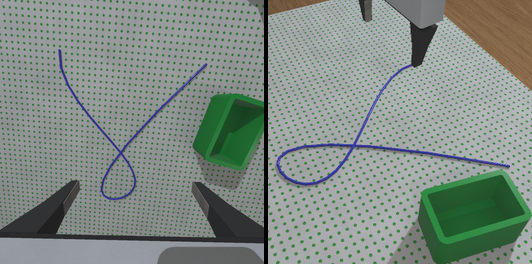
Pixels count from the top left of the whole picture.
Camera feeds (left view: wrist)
the bin at pixel column 233, row 131 range from camera: 29.7 cm
pixel column 173, row 62 range from camera: 27.8 cm
pixel column 36, row 116 range from camera: 30.9 cm
pixel column 121, row 32 range from camera: 27.0 cm
